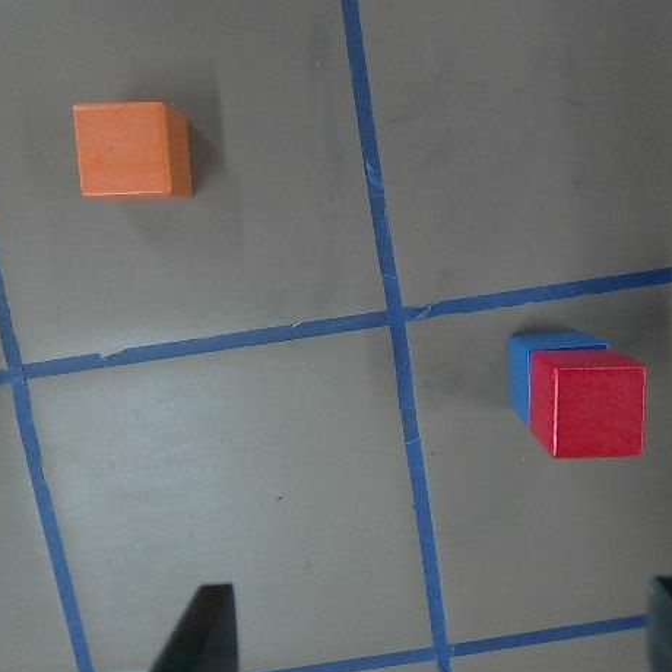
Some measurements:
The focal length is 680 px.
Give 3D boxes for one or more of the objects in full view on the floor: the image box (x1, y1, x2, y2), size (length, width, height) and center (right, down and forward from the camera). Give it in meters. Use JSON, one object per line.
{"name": "orange cube", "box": [73, 102, 193, 200], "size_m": [0.053, 0.050, 0.049], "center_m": [-0.112, -0.103, 0.402]}

